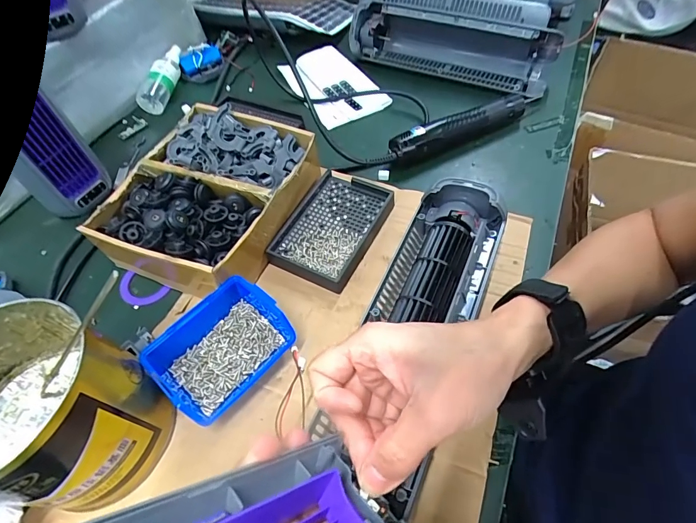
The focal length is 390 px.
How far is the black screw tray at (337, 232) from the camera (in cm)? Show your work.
Opposite edges: (359, 179), (300, 277)
Actual span across the view ≈ 13.1 cm
Apparent span = √((359 − 300)² + (277 − 179)²) = 114 px
Distance from the camera = focal length × actual span / apparent span = 390 × 13.1 / 114 = 44.8 cm
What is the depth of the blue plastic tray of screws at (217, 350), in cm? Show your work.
Opposite edges: (166, 396), (276, 302)
Actual span across the view ≈ 13.0 cm
Apparent span = √((276 − 166)² + (396 − 302)²) = 145 px
Distance from the camera = focal length × actual span / apparent span = 390 × 13.0 / 145 = 35.0 cm
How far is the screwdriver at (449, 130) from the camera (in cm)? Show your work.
Opposite edges: (389, 150), (526, 105)
Actual span across the view ≈ 19.7 cm
Apparent span = √((526 − 389)² + (150 − 105)²) = 144 px
Distance from the camera = focal length × actual span / apparent span = 390 × 19.7 / 144 = 53.4 cm
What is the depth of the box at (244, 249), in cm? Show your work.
Opposite edges: (289, 125), (144, 276)
Actual span across the view ≈ 23.2 cm
Apparent span = √((289 − 144)² + (276 − 125)²) = 209 px
Distance from the camera = focal length × actual span / apparent span = 390 × 23.2 / 209 = 43.3 cm
